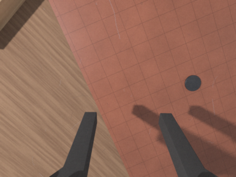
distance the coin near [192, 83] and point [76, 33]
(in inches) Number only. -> 5.6
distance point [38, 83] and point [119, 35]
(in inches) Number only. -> 4.1
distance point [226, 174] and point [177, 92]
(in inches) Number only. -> 5.4
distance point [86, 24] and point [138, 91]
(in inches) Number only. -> 3.7
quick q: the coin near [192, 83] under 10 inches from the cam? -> yes
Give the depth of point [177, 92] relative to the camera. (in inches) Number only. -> 7.6
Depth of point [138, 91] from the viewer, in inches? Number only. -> 7.4
